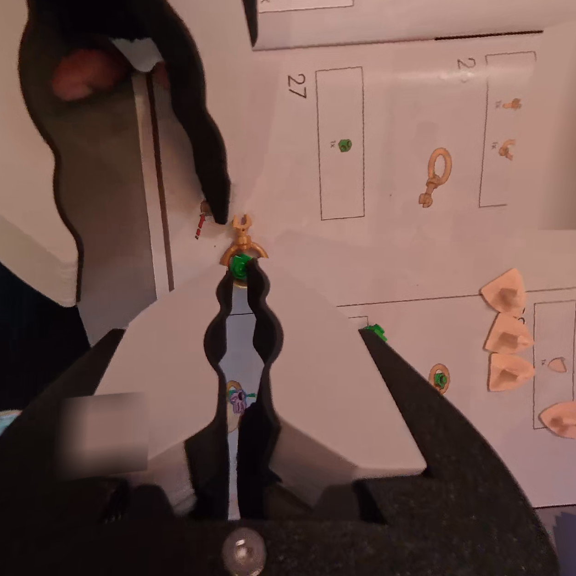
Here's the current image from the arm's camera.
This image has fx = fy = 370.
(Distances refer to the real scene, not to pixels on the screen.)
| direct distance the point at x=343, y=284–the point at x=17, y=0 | 0.13 m. |
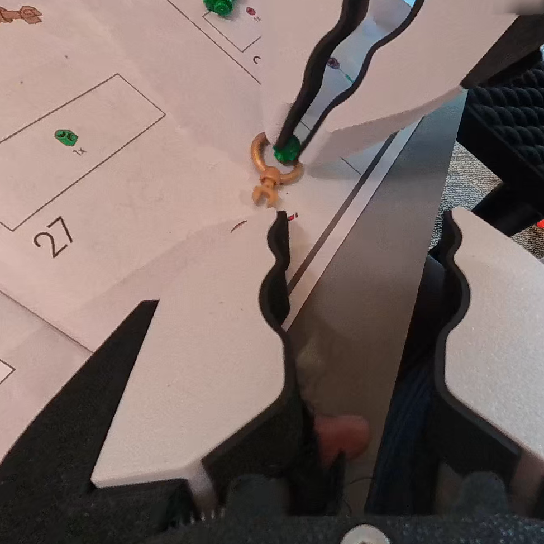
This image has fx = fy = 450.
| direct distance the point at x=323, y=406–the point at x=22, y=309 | 0.08 m. |
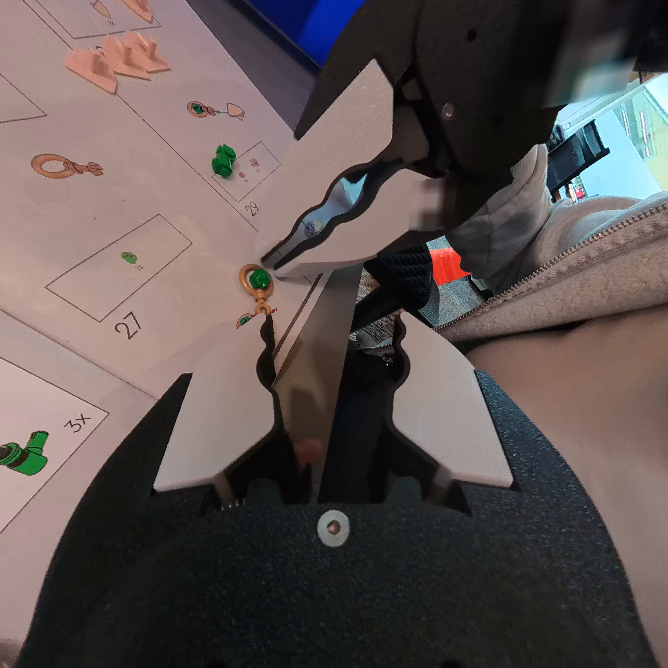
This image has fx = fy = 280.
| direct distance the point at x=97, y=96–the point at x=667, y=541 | 0.32 m. |
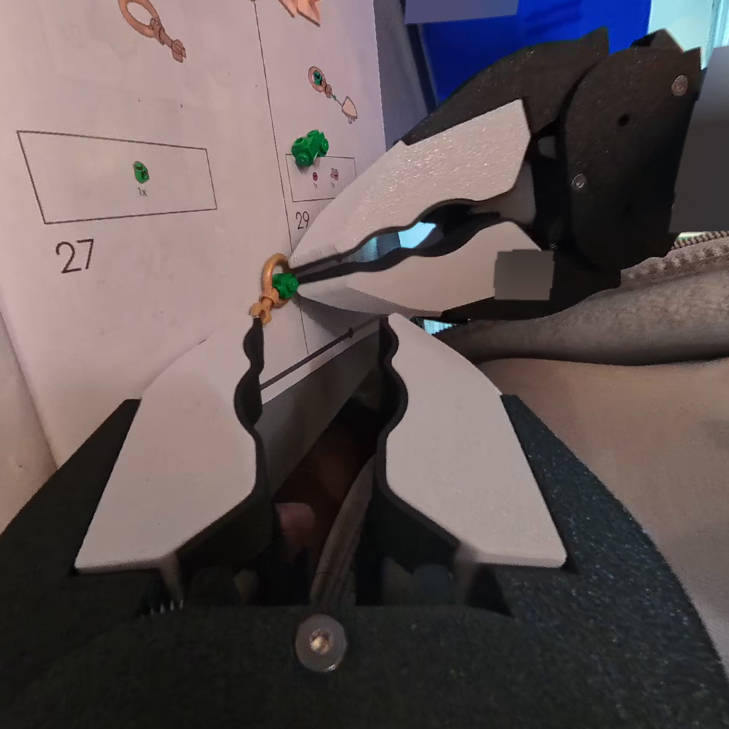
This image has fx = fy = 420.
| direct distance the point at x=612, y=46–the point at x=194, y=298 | 0.24 m. |
